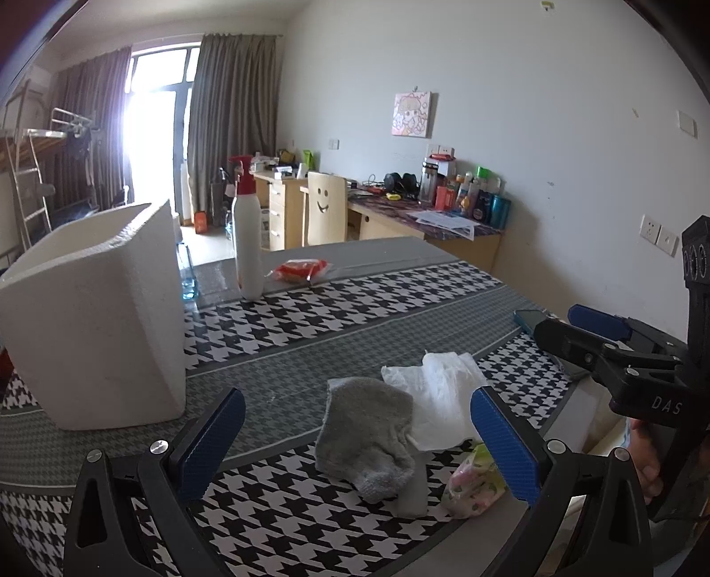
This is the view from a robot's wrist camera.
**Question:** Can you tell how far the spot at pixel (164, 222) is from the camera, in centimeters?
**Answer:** 20.8 cm

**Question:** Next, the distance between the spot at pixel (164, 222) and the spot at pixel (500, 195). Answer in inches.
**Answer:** 50.1 in

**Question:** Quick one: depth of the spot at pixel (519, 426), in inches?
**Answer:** 2.9 in

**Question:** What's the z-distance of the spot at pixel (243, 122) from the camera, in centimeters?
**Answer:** 269.9 cm

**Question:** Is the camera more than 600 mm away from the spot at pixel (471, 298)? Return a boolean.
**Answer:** False

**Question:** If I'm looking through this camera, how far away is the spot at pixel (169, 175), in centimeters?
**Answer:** 261.0 cm

